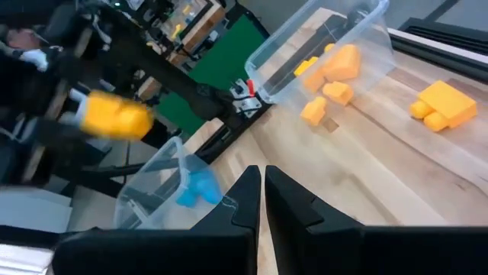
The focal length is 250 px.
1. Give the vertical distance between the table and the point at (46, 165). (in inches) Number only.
14.9
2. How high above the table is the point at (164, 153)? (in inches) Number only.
5.4
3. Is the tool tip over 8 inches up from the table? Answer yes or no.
Yes.
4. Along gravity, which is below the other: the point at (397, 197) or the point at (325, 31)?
point at (397, 197)
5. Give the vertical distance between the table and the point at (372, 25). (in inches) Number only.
5.1
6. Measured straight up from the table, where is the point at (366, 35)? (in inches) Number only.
4.7
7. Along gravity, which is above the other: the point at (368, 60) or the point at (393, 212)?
point at (368, 60)
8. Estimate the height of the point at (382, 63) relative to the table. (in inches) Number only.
1.3
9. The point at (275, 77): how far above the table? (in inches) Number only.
2.5
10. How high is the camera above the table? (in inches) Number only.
16.3
